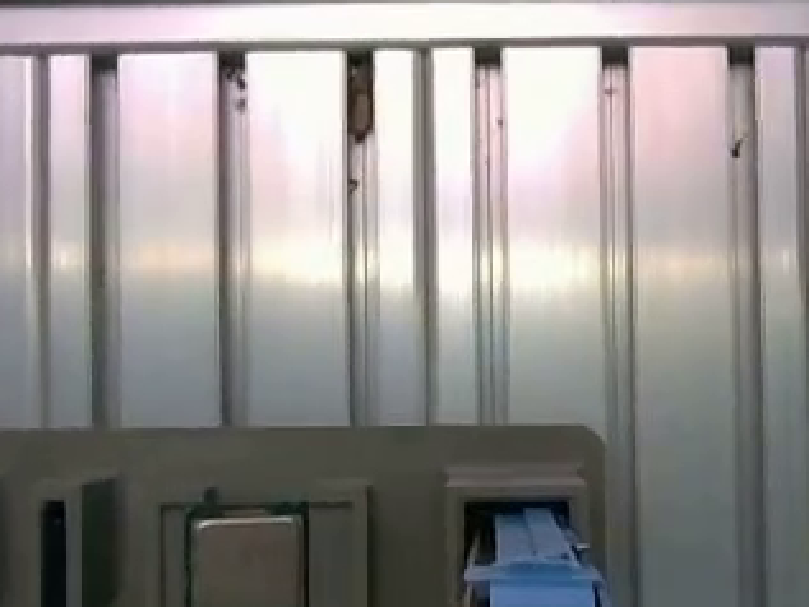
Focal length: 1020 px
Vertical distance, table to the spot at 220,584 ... 2.0 centimetres.
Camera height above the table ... 31.6 centimetres.
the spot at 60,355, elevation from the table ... 0.0 centimetres.
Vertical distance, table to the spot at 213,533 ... 2.0 centimetres.
